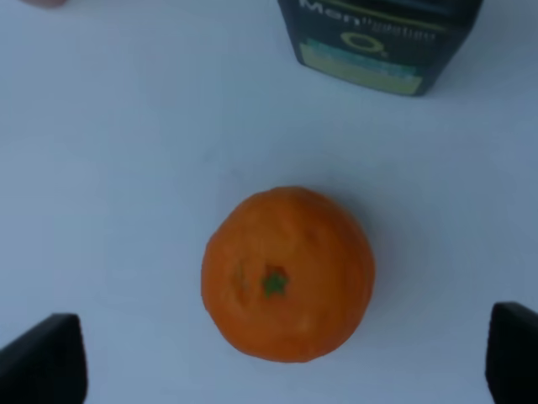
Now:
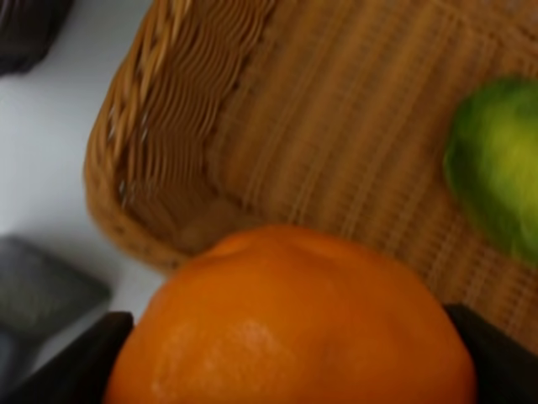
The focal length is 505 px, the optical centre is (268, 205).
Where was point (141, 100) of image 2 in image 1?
out of view
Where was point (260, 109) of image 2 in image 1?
out of view
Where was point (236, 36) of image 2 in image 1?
out of view
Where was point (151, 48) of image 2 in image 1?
out of view
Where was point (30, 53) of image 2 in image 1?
out of view
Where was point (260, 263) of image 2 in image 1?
moved
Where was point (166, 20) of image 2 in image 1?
out of view
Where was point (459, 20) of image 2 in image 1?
out of view
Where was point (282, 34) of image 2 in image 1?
out of view
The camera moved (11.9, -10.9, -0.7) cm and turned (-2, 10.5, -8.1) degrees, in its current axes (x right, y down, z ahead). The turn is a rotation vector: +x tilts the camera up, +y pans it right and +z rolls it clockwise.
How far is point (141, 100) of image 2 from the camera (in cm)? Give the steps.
In image 1: out of view, so can't triangulate
Depth: about 18.8 cm
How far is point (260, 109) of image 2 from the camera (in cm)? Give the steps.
In image 1: out of view, so can't triangulate
Depth: about 24.6 cm
